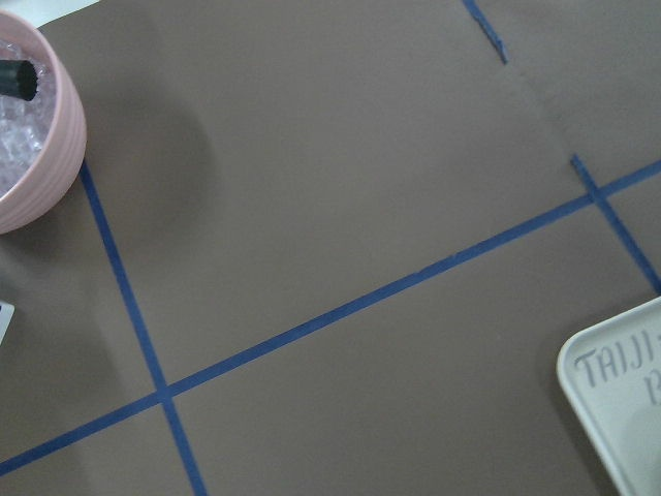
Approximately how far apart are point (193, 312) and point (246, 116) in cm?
18.6

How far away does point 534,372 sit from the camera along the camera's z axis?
1.230 ft

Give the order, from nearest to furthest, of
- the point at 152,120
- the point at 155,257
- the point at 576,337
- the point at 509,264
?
the point at 576,337, the point at 509,264, the point at 155,257, the point at 152,120

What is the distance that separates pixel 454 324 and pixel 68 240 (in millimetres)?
347

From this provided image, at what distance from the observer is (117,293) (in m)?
0.419

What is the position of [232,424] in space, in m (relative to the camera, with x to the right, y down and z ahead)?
(-0.079, 0.139, 0.385)

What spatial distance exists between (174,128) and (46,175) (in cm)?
12.1

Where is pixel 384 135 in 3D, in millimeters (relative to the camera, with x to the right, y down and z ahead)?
(48, -103, 432)

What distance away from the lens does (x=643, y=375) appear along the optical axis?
0.365 meters

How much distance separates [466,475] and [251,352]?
0.192 m

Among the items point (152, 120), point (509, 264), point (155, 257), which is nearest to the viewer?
point (509, 264)

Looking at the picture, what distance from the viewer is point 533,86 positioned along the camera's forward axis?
1.415 ft

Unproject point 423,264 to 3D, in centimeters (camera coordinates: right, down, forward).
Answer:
(7.8, 1.1, 40.2)

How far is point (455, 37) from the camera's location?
0.449m

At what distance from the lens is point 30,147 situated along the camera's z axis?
0.423 m

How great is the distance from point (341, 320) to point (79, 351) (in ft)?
0.740

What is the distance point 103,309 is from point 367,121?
0.937 feet

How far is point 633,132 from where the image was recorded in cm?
41.3

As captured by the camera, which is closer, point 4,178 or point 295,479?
point 295,479

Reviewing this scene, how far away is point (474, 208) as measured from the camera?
40.9cm

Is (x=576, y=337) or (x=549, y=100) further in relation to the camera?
(x=549, y=100)

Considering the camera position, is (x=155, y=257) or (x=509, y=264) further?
(x=155, y=257)

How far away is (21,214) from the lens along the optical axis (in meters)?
0.377
